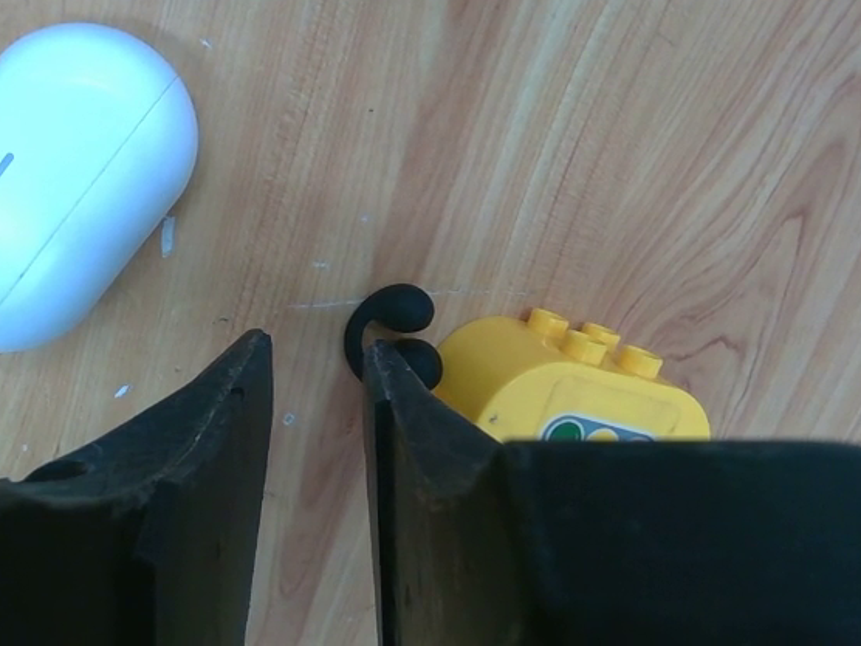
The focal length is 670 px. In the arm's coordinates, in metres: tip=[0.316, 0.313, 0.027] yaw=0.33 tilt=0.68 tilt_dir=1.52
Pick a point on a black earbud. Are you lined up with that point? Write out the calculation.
Black earbud: at (400, 309)
Where the gripper would land if lowered straight down: (304, 335)
Error right in the image ≈ 0.022 m
Error up in the image ≈ 0.006 m
Image right, in the arm's axes = (cos(yaw), sin(yaw)) = (cos(0.33), sin(0.33)) = (0.946, 0.324)
Image up, in the arm's axes = (-sin(yaw), cos(yaw)) = (-0.324, 0.946)
Move = error right · image right + error up · image up = 0.022 · (0.946, 0.324) + 0.006 · (-0.324, 0.946) = (0.019, 0.013) m
New position = tip + move = (0.316, 0.313) + (0.019, 0.013) = (0.335, 0.326) m
Length of the move = √(0.019² + 0.013²) = 0.023 m
Lined up (within 0.02 m)? 0.023 ≥ 0.02, so no
